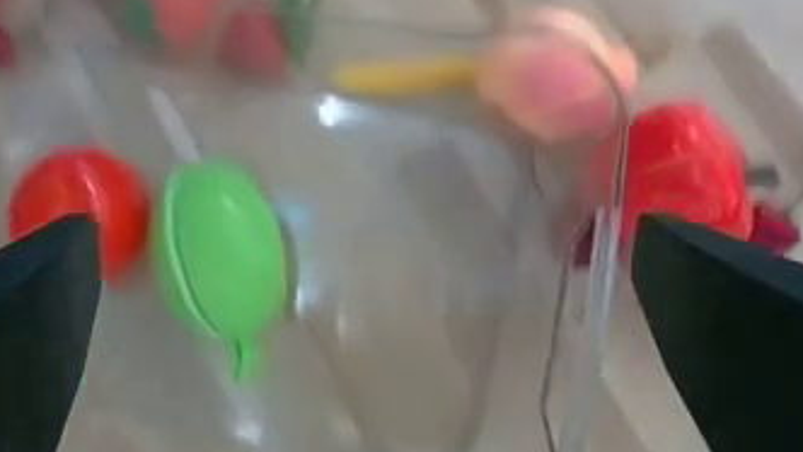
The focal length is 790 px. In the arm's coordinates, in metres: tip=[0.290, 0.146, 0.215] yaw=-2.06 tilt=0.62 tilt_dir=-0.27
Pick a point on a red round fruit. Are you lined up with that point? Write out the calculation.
Red round fruit: pixel (81, 180)
Where the gripper would land if lowered vertically: (425, 284)
Offset right in the image ~ -0.128 m
Offset up in the image ~ 0.037 m
Image right, in the arm's axes = (cos(yaw), sin(yaw)) = (cos(-2.06), sin(-2.06)) = (-0.470, -0.883)
Image up, in the arm's axes = (-sin(yaw), cos(yaw)) = (0.883, -0.470)
Move = offset right * image right + offset up * image up = -0.128 * (-0.470, -0.883) + 0.037 * (0.883, -0.470) = (0.093, 0.096) m
New position = tip + move = (0.290, 0.146) + (0.093, 0.096) = (0.383, 0.242) m
Length of the move = sqrt(0.093**2 + 0.096**2) = 0.134 m
Lined up (within 0.02 m)? 0.134 >= 0.02, so no
